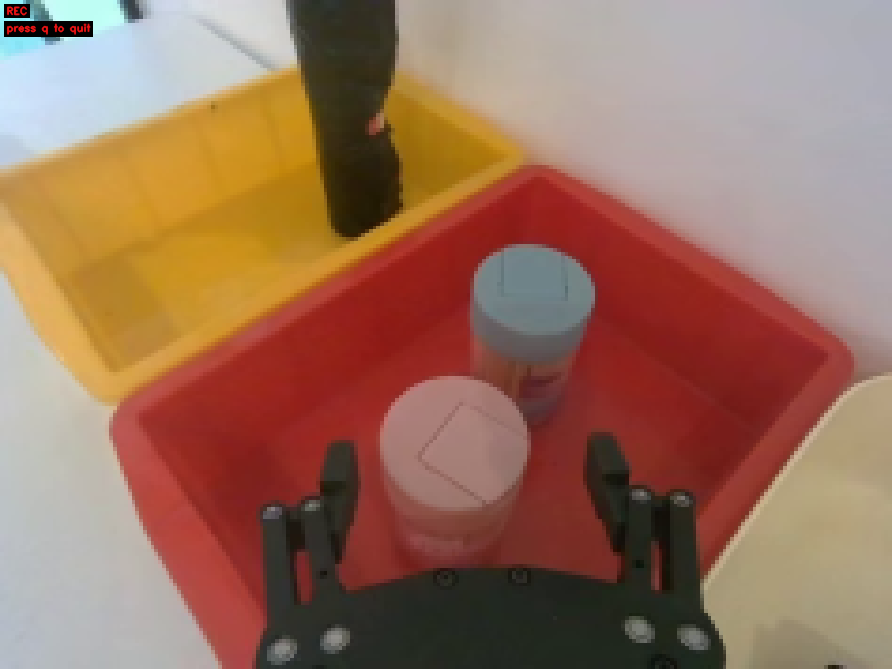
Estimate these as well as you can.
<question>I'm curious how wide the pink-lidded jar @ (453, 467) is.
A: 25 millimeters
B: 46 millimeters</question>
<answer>B</answer>
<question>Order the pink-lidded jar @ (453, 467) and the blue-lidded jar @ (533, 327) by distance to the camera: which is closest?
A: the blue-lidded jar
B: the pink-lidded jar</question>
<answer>B</answer>
